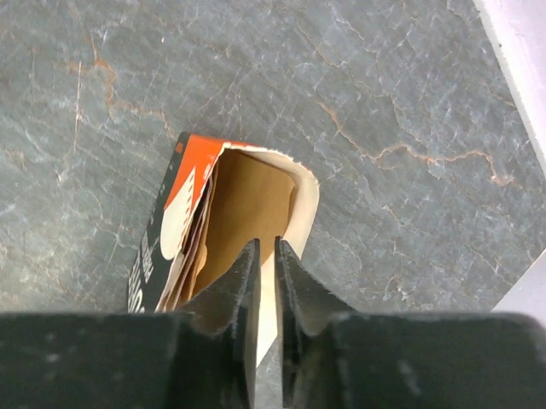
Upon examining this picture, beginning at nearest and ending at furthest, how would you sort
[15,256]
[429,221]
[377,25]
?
[15,256]
[377,25]
[429,221]

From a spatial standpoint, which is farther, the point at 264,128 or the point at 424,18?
the point at 424,18

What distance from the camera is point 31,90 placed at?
240mm

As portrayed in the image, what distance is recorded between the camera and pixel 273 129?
1.000ft

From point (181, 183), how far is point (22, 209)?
0.128m

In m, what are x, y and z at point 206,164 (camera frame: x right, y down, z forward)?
(-0.031, -0.019, 0.173)

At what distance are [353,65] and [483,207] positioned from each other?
229 millimetres

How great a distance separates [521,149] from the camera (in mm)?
414

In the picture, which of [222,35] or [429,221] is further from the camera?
[429,221]

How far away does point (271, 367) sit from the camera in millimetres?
360

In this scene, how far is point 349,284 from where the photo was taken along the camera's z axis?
370 mm

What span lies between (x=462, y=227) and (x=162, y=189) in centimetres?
32.6

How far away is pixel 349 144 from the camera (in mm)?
333

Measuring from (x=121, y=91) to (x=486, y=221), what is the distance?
398mm

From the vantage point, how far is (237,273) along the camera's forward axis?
4.27 inches

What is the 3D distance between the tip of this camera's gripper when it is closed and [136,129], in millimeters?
170

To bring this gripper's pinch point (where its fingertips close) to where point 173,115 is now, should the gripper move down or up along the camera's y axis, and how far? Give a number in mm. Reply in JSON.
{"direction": "up", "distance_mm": 84}

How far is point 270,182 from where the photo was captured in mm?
215

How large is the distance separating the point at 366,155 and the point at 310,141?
5.9 centimetres

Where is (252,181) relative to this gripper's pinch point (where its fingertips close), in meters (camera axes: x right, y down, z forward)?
(-0.010, -0.032, 0.081)

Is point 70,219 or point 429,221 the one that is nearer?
point 70,219

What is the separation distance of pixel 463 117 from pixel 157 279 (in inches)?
13.30

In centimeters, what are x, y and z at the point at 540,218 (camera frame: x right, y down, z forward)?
(33.1, 1.7, 45.3)

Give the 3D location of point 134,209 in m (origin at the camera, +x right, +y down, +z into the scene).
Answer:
(-0.106, 0.004, 0.280)

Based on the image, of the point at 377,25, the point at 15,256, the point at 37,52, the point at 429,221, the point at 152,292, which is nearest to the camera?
the point at 152,292

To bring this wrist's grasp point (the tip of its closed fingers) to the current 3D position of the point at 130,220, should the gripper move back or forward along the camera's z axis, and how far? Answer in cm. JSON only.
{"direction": "forward", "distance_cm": 13.1}

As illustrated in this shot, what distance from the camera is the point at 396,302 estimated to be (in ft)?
1.310
